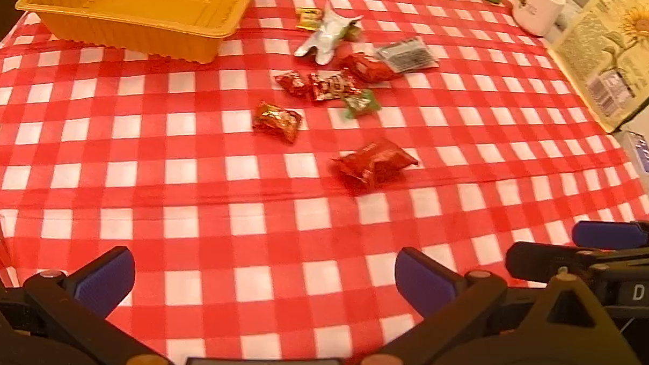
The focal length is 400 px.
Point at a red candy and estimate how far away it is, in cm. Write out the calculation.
Location: (378, 160)
Endpoints: (366, 145), (386, 180)
Span in pixels = √((386 - 366)² + (180 - 145)²) = 40 px
Real span ≈ 3.7 cm
Depth = focal length · real span / span in pixels = 400 · 3.7 / 40 = 37.0 cm
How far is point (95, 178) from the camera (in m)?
0.34
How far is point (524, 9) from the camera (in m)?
0.55
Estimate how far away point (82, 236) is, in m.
0.30
